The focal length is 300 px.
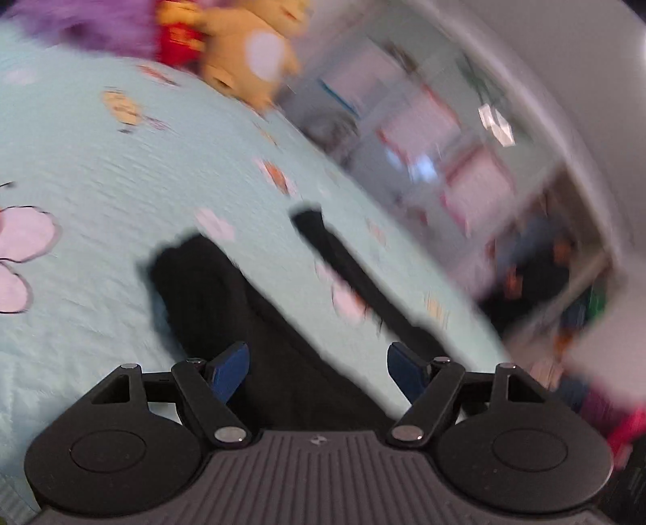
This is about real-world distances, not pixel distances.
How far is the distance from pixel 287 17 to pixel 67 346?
4.079 ft

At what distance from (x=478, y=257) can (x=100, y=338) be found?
2.677 meters

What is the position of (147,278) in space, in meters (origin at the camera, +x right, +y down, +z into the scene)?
(-0.124, 0.003, 0.193)

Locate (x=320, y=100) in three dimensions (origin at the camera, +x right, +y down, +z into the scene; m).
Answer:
(0.014, -1.454, 2.222)

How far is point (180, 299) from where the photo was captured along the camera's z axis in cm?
18.0

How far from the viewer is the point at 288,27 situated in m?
0.886

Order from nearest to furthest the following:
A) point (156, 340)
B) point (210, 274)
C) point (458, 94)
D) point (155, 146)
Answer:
point (156, 340) < point (210, 274) < point (155, 146) < point (458, 94)

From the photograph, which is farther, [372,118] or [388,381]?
[372,118]

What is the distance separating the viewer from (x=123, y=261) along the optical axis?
18.4 centimetres

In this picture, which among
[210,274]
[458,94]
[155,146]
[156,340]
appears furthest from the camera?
[458,94]

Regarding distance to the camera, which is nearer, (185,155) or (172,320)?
(172,320)

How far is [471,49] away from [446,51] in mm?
235

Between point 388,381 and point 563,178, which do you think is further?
point 563,178

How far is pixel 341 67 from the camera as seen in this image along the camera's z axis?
2.081m

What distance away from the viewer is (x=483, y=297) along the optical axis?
2432 millimetres

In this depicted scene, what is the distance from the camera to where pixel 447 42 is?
1808 mm

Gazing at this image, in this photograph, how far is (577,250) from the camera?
7.963 feet

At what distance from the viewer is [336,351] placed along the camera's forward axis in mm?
315

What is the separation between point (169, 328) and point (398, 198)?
2.399 metres

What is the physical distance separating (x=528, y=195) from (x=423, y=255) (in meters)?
1.472

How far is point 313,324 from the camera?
12.54 inches

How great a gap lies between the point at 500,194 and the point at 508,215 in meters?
0.196

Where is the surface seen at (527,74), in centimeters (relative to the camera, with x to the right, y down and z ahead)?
(181.0, -172.7, 168.8)
